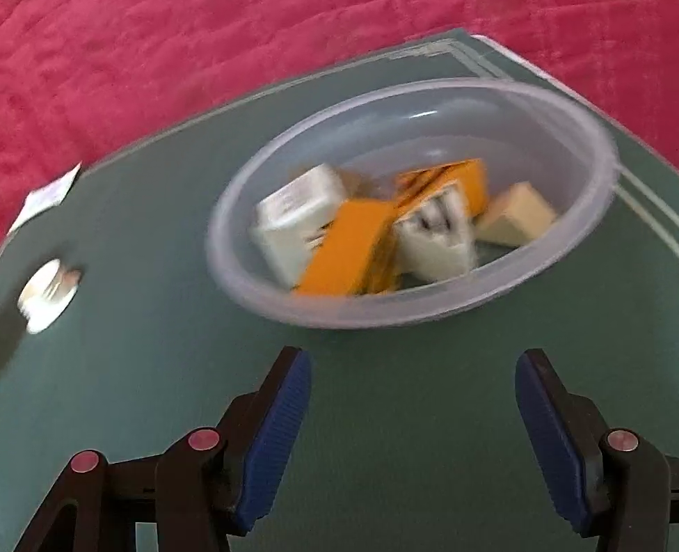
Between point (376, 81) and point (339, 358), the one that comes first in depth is point (339, 358).
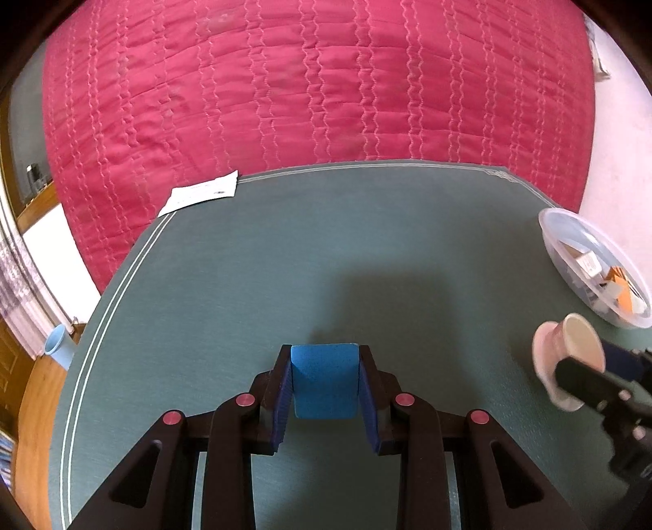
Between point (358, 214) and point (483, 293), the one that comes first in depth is point (483, 293).
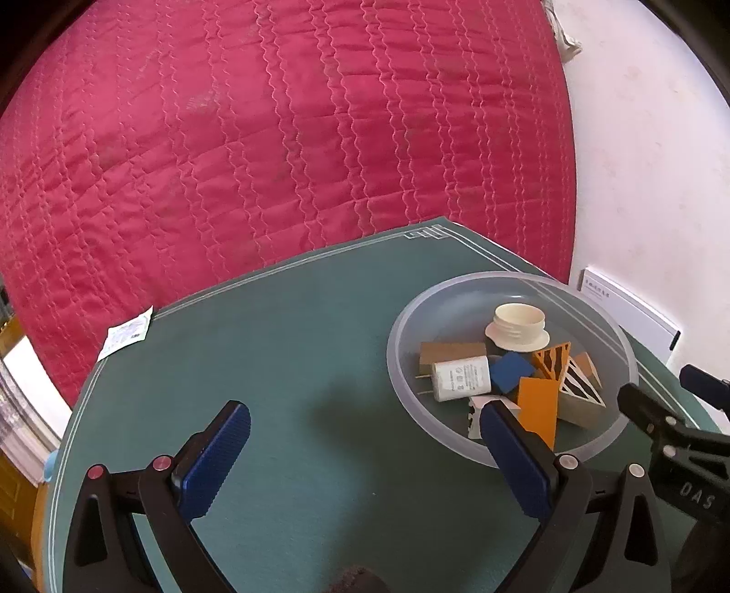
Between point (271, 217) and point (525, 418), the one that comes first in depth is point (525, 418).
